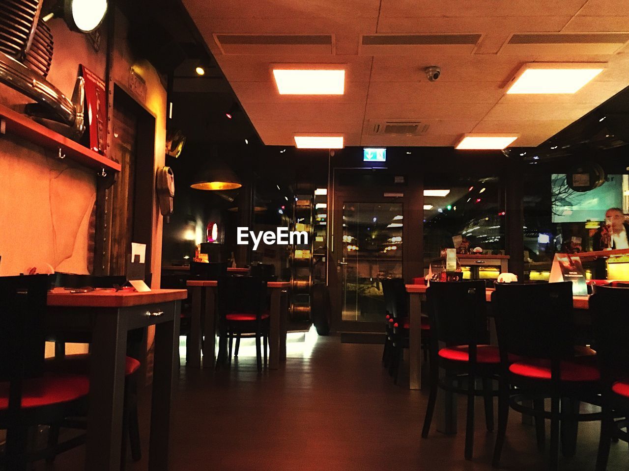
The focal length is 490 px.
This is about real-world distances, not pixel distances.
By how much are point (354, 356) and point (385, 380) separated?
4.90ft

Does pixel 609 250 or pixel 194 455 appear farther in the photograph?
pixel 609 250

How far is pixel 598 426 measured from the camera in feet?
11.0

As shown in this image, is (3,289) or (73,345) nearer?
(3,289)

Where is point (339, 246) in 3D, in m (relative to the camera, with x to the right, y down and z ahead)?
(0.43, 0.19, 8.55)

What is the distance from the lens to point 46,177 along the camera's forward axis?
9.71ft

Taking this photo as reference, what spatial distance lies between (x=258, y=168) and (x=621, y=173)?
604 centimetres

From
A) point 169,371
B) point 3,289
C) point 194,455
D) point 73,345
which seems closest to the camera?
point 3,289

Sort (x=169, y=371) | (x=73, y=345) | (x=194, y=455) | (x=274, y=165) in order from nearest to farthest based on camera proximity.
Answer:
(x=169, y=371), (x=194, y=455), (x=73, y=345), (x=274, y=165)

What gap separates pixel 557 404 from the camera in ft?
7.61

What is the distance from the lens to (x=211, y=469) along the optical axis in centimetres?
246

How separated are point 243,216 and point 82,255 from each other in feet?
17.3

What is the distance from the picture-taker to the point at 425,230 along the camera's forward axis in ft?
27.9

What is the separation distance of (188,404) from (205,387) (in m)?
0.56

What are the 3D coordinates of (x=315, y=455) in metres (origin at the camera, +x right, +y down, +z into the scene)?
(0.01, 1.20, 2.69)

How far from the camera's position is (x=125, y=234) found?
4.27 metres

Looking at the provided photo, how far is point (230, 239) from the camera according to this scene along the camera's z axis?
8836mm

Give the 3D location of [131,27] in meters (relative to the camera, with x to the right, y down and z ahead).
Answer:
(-1.52, -1.72, 4.09)

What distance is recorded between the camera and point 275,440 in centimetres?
290

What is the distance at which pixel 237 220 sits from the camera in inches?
345

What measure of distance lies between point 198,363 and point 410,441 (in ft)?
9.58

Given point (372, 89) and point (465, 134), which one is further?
point (465, 134)

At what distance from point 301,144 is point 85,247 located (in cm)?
393
